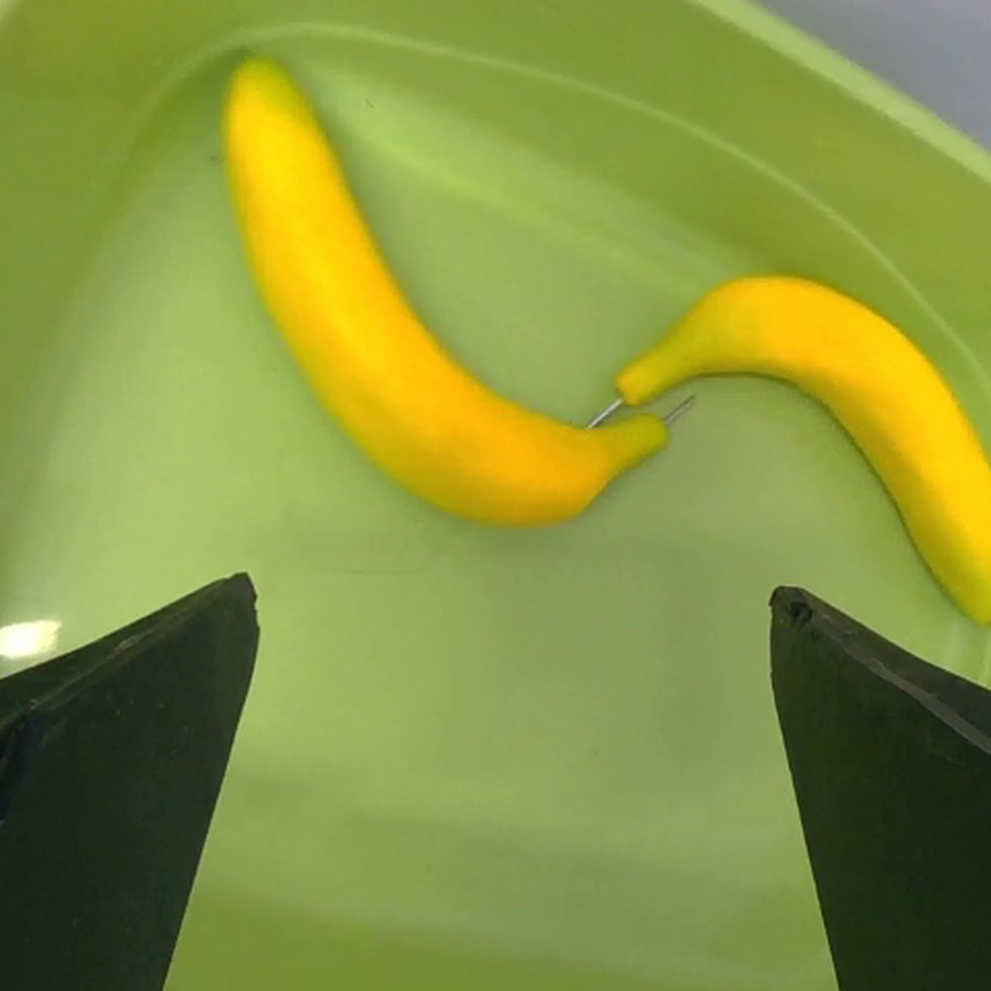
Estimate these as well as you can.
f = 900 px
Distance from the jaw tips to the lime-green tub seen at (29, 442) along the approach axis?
It's 0.072 m.
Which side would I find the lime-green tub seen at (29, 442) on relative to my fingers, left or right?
Left.
